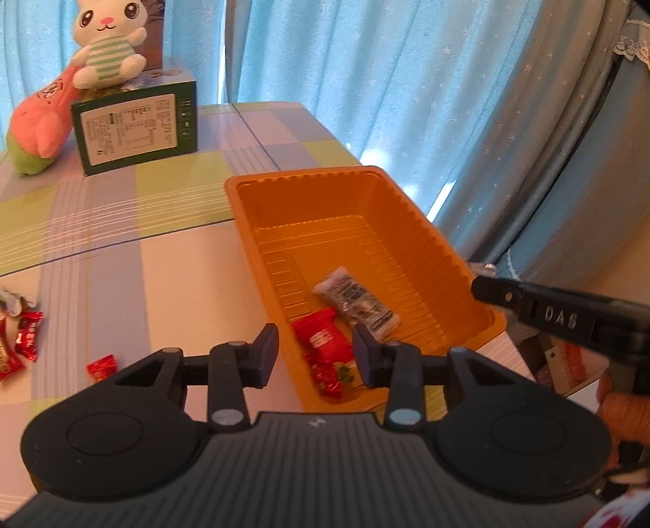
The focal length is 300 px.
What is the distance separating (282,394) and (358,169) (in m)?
0.292

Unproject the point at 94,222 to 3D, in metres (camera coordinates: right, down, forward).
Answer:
(-0.296, -0.046, 0.324)

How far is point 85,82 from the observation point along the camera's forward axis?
28.7cm

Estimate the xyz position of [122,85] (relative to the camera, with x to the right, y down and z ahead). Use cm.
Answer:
(-30.1, -26.5, 34.2)

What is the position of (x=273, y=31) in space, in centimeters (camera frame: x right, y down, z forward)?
(-11.1, -56.9, 60.6)

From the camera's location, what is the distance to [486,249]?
1.242 m

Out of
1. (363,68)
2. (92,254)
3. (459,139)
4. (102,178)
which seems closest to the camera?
(92,254)

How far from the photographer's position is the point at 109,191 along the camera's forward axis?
0.366 meters

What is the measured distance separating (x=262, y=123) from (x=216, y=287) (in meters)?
0.414

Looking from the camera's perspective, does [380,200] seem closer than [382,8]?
Yes

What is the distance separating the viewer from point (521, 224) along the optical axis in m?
1.064

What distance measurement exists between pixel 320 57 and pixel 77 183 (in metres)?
0.623

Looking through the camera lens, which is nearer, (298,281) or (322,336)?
(322,336)

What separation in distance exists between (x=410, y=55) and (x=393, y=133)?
0.855 feet

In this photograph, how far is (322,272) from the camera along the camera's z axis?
34.8 cm

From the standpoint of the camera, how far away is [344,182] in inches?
15.38

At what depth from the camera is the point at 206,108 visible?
0.603m

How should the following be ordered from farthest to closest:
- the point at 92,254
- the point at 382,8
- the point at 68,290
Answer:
the point at 382,8 > the point at 92,254 > the point at 68,290

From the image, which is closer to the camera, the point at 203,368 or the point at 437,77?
the point at 203,368

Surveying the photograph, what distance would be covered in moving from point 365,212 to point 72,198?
444 millimetres

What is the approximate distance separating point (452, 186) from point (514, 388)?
1162 mm

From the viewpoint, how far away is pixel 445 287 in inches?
12.52

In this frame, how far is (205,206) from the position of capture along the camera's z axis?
38.2 cm
